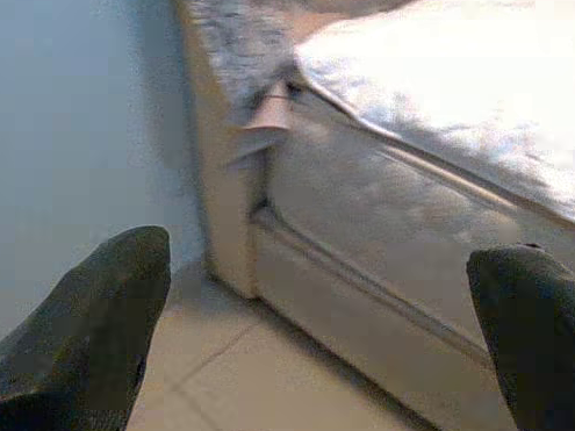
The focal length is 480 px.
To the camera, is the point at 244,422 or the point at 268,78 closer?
the point at 268,78

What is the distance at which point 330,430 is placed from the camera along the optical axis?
0.820 metres

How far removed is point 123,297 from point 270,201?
769 millimetres

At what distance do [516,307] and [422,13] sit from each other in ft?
2.700

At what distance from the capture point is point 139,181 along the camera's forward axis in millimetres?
822

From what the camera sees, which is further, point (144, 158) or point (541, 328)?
point (144, 158)

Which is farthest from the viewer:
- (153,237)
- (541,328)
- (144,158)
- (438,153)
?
(144,158)

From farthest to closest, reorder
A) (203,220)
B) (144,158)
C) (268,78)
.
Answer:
(203,220), (144,158), (268,78)

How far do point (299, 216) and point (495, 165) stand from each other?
1.109 feet

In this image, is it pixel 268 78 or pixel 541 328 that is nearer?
pixel 541 328

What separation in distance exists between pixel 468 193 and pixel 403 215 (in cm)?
9.7

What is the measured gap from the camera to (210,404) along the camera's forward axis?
85.3cm

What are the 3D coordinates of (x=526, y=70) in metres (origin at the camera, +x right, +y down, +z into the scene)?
(0.297, -0.180, 0.589)

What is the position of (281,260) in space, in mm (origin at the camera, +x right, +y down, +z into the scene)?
(-10, 83, 863)

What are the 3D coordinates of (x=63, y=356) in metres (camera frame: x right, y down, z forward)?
(-0.029, 0.018, 0.059)

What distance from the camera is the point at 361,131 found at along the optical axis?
0.623 m

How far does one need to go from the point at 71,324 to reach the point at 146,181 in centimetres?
80.4

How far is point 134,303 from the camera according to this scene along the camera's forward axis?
7.9 cm

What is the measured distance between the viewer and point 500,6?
2.731ft

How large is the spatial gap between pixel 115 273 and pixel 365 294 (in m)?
0.700

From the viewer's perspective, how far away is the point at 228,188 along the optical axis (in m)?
0.849

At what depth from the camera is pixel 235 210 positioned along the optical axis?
86.9cm

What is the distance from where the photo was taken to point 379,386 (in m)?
0.837
